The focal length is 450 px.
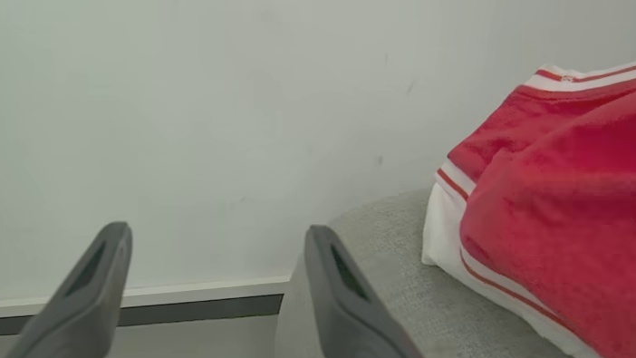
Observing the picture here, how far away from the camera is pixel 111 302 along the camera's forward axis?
83 millimetres

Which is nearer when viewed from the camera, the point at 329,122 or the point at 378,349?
the point at 378,349

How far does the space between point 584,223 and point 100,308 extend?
0.588 feet

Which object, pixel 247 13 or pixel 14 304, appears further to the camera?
pixel 14 304

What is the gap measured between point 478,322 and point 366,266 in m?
0.079

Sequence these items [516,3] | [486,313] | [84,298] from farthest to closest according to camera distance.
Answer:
[516,3]
[486,313]
[84,298]

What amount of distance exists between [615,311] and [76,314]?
181 mm

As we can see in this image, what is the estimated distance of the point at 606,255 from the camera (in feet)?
0.595

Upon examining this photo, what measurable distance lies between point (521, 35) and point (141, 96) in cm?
44.4

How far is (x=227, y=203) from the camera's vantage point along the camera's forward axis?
0.592 metres

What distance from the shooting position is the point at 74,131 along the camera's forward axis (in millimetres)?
500

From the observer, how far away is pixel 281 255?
650mm

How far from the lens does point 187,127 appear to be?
0.530 metres

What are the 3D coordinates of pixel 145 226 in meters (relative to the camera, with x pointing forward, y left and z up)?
(0.579, 0.238, -0.064)

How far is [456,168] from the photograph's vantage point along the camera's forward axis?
29.2 centimetres

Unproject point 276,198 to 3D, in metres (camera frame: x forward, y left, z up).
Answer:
(0.604, 0.058, -0.025)

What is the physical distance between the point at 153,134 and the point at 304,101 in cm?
19.0

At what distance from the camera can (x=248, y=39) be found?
502mm

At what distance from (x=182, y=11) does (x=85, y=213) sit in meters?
0.293

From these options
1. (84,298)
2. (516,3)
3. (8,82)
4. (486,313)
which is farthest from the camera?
(516,3)

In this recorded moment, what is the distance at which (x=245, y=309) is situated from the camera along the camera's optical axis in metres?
0.673

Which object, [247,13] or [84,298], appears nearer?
[84,298]

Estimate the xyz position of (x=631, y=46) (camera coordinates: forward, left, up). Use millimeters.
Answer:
(603, -362, 154)
